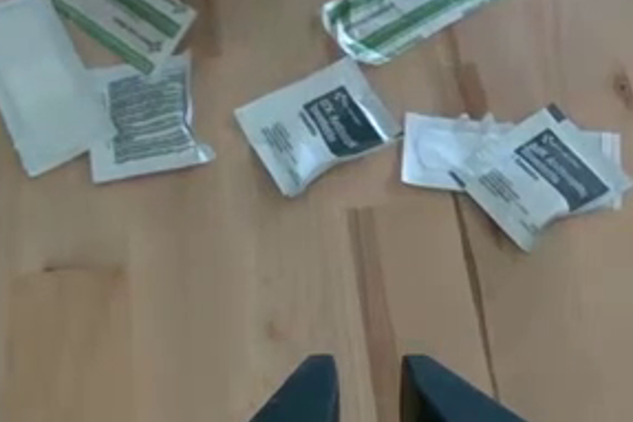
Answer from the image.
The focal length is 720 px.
Operator: how wide the white packet @ (323, 122) is? In m, please. Digits only.
Robot: 0.056
Operator: Need depth of the white packet @ (323, 122) from the camera. In m, please. Digits only.
Robot: 0.302
